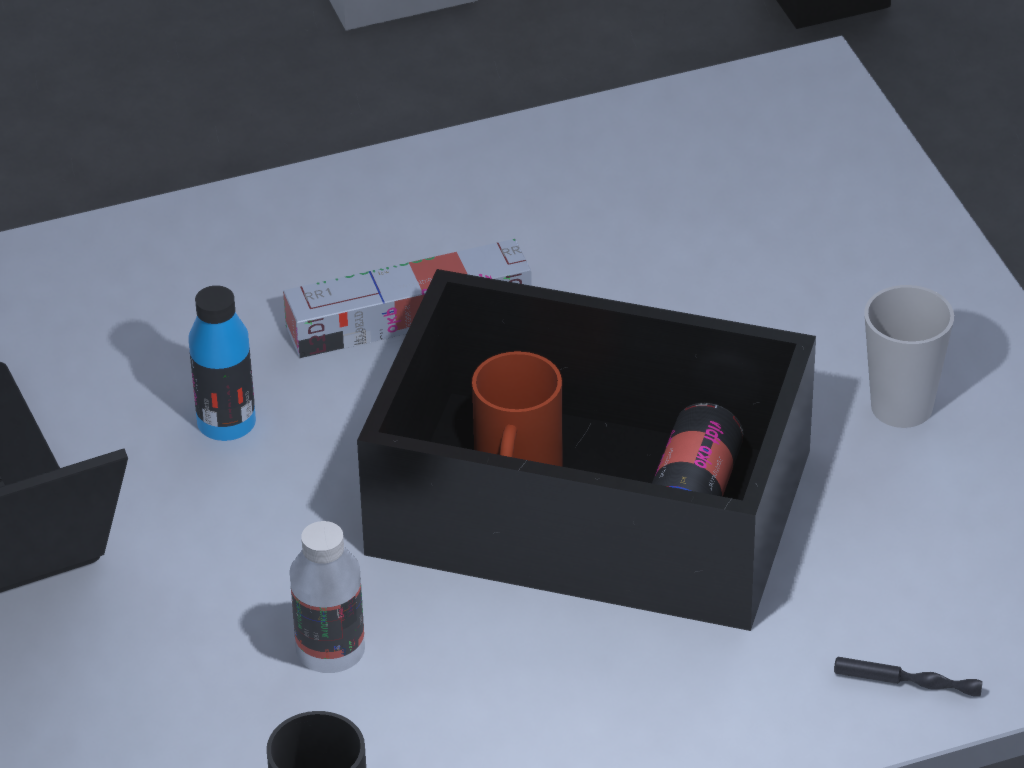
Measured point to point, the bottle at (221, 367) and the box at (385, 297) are 0.18 m apart.
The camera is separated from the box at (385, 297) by 2.84 m.
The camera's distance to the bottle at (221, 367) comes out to 2.73 m.
